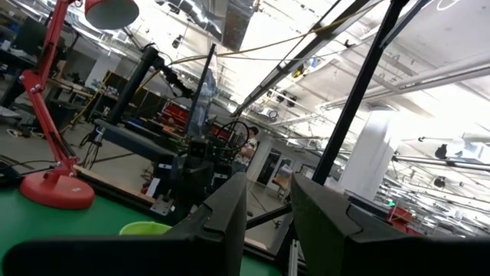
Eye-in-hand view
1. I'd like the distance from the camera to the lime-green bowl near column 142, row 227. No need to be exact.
39 cm
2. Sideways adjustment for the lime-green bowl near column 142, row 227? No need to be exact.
left by 18 cm
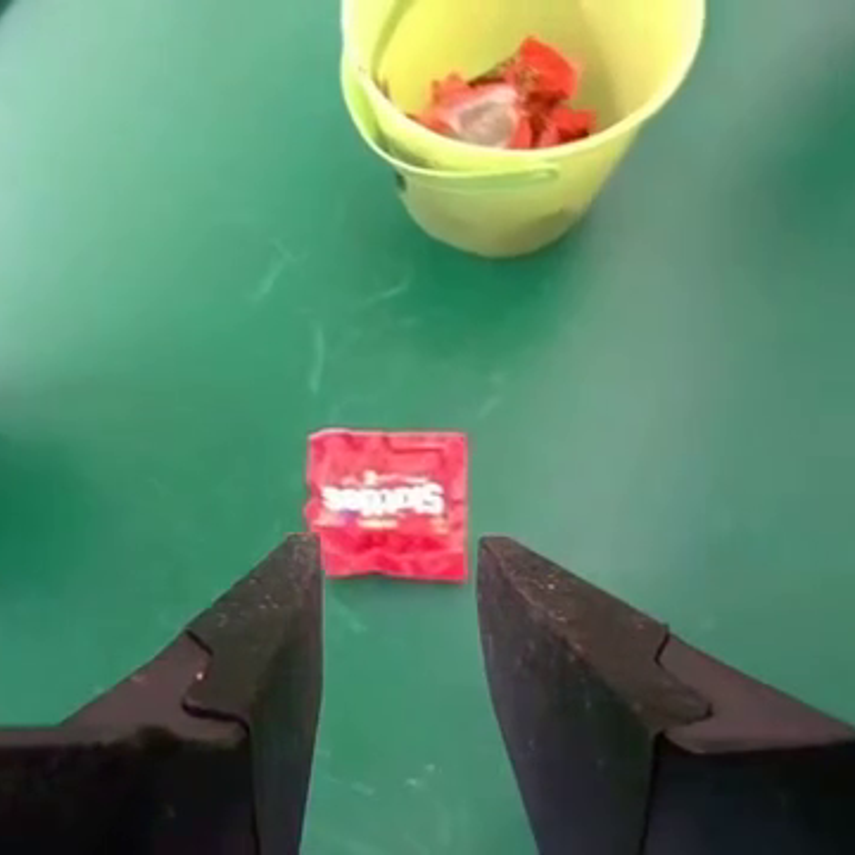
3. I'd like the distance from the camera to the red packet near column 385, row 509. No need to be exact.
37 cm
